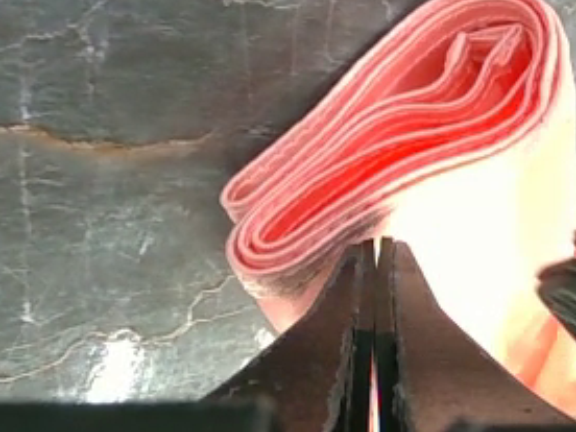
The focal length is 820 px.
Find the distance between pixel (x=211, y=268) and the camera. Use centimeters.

16.1 cm or so.

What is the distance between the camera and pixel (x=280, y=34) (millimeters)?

I'd estimate 140 mm.

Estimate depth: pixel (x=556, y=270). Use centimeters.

Looks like 13.4 cm.

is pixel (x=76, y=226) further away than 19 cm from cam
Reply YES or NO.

NO

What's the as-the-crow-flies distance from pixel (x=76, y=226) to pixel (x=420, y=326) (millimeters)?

About 62 mm, straight-line.

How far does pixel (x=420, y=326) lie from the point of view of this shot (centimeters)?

Close to 10.4 cm.

